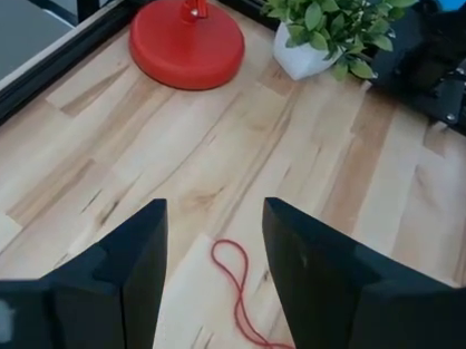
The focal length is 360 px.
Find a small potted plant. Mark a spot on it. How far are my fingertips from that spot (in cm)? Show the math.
Where the fingertips would meet: pixel (219, 215), depth ≈ 11.0 cm
Small potted plant: pixel (329, 1), depth ≈ 36.6 cm
Ahead = object depth - fingertip depth = 36.6 - 11.0 = 25.6 cm
Right of the fingertips ≈ 13.6 cm
Down from the fingertips ≈ -17.2 cm
Distance = √(ahead² + right² + down²) = √(25.6² + 13.6² + (-17.2)²) = 33.7 cm
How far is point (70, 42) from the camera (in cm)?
42.0
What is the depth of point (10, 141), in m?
0.36
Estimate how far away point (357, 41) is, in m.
0.38
